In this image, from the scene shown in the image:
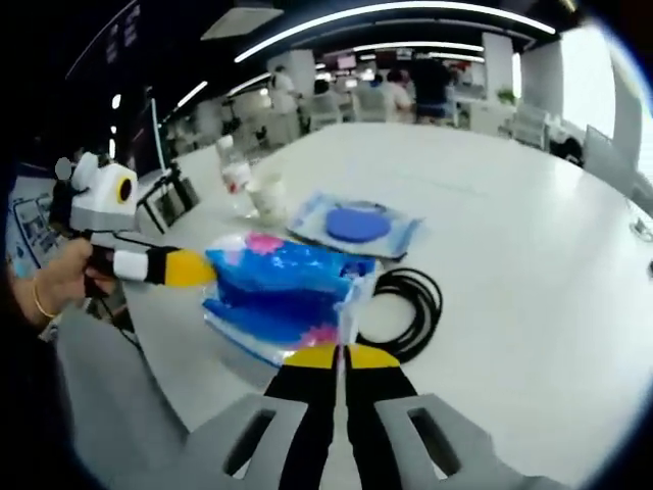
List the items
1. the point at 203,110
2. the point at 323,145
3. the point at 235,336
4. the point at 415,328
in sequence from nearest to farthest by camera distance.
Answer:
the point at 235,336, the point at 415,328, the point at 323,145, the point at 203,110

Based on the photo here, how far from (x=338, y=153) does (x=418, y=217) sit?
1.353 ft

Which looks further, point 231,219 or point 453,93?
point 453,93

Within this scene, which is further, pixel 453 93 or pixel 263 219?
pixel 453 93

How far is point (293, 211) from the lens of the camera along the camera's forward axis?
0.418 m

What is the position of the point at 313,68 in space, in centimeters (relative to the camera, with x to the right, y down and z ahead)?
(-57.0, -431.6, 382.8)

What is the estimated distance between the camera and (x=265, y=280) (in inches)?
5.98

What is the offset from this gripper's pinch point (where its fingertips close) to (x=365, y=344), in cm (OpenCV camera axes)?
(1.6, 3.7, 6.7)

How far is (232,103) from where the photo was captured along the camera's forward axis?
13.411ft

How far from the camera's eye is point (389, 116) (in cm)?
208.6

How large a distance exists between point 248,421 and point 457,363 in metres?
0.202

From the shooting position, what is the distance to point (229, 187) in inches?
15.10

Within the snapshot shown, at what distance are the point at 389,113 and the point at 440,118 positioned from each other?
0.610 m

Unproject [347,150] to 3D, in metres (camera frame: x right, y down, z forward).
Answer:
(0.032, -0.317, 0.647)

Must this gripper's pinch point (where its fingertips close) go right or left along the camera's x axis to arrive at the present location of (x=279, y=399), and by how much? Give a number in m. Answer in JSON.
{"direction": "left", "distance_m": 0.030}

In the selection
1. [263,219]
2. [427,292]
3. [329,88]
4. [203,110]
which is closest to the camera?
[427,292]

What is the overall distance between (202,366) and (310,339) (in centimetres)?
18.1

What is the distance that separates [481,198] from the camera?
13.93 inches

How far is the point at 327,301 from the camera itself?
0.480 ft

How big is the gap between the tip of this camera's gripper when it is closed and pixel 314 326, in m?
0.035

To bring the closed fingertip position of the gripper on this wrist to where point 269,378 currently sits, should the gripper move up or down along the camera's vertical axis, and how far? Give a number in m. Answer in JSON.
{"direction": "down", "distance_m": 0.080}

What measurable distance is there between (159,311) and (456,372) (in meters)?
0.448

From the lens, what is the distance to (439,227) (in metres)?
0.316

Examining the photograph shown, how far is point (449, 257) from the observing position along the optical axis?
0.268m

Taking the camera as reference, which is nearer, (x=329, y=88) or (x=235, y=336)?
(x=235, y=336)

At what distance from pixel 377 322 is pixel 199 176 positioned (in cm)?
205.0

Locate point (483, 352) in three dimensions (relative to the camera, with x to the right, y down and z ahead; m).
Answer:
(0.150, 0.107, 0.168)
